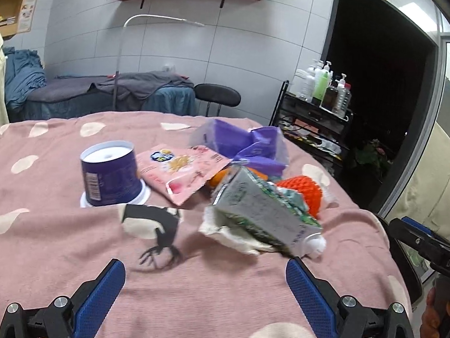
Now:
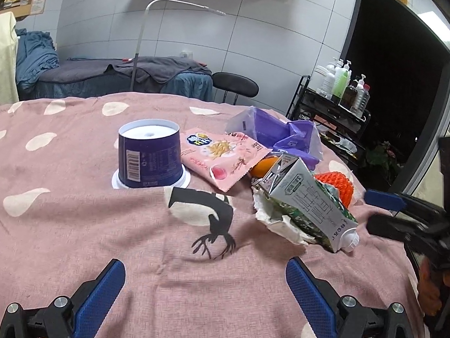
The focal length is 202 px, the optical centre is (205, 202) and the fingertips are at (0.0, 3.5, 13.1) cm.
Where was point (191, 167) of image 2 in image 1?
[150, 183]
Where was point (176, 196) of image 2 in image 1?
[128, 213]
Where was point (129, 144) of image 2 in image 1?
[88, 167]
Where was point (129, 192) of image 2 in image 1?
[90, 210]
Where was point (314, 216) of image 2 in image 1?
[266, 224]
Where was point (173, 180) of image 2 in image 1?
[131, 197]
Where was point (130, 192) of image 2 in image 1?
[91, 210]
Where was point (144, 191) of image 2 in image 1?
[102, 209]
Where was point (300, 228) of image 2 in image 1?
[254, 237]
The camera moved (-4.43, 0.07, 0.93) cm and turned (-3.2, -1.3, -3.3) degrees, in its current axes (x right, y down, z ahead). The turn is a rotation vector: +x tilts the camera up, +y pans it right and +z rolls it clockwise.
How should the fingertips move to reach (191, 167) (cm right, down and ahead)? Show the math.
In image 1: (150, 183)
Lens distortion: small
Corrected for the turn = (150, 183) rotated by (3.2, 1.3, 3.3) degrees = (156, 169)
Parallax in x = 156 - 191 = -35 px
Pixels from centre = 156 - 205 = -49 px
Depth = (focal length * move right - pixels from centre * move ahead) / parallax = (202 * (-4.43) - (-49) * 0.93) / (-35) = (-894.86 - (-45.57)) / (-35) = -849.29 / (-35) = 24.3 cm
Right of the camera = (x - centre x) * depth / focal length = (191 - 205) * 24.3 / 202 = -1.7 cm
Down from the camera = (y - centre y) * depth / focal length = (167 - 202) * 24.3 / 202 = -4.2 cm
From the fingertips = (right, down, depth) - fingertips = (-1.7, -4.2, 24.3) - (0.0, 3.5, 13.1) = (-1.7, -7.7, 11.2) cm
Between the fingers? no
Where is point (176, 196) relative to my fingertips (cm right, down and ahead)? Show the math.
In image 1: (128, 213)
Lens distortion: too large to triangulate
Depth ≈ 17.5 cm
Right of the camera = (x - centre x) * depth / focal length = (176 - 205) * 17.5 / 202 = -2.5 cm
Down from the camera = (y - centre y) * depth / focal length = (196 - 202) * 17.5 / 202 = -0.5 cm
From the fingertips = (right, down, depth) - fingertips = (-2.5, -0.5, 17.5) - (0.0, 3.5, 13.1) = (-2.5, -4.0, 4.4) cm
Between the fingers? no
